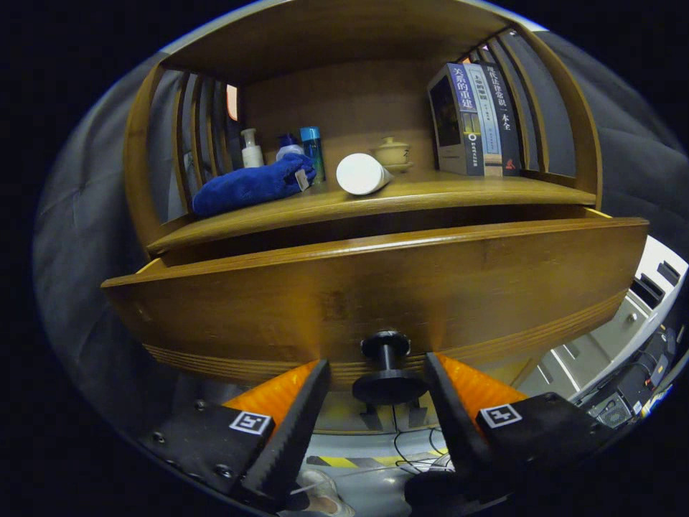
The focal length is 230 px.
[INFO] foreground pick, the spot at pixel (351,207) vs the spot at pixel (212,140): The spot at pixel (351,207)
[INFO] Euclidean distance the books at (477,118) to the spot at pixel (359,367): 411 millimetres
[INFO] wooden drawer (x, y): (373,294)
